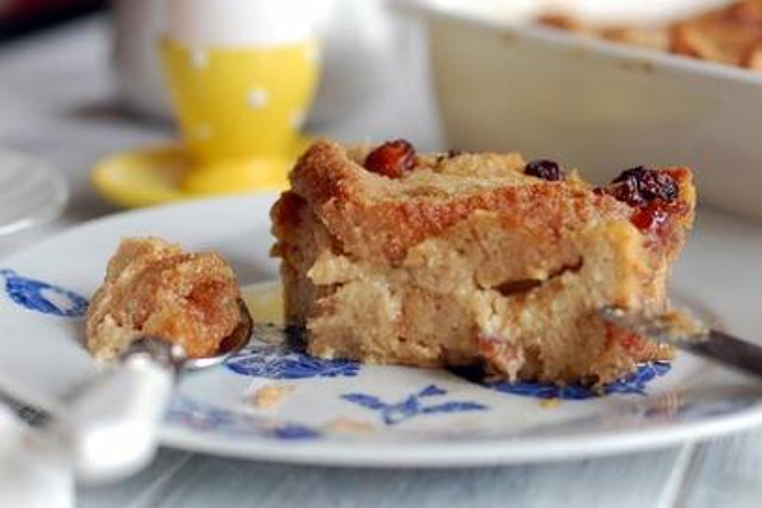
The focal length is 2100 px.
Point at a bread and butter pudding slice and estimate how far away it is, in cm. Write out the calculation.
Position in the image: (477, 260)
Edges: (275, 249), (667, 271)
Span in the image = sqrt((667 - 275)^2 + (271 - 249)^2) = 393 px
True span: about 9.5 cm
Distance = focal length * true span / span in the image = 2100 * 9.5 / 393 = 50.8 cm
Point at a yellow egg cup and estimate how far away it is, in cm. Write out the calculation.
Position in the image: (239, 111)
Edges: (211, 193), (260, 47)
Span in the image = sqrt((260 - 211)^2 + (193 - 47)^2) = 154 px
True span: about 5.2 cm
Distance = focal length * true span / span in the image = 2100 * 5.2 / 154 = 70.9 cm
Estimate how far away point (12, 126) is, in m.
0.824
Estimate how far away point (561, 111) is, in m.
0.658
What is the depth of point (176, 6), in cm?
70.2
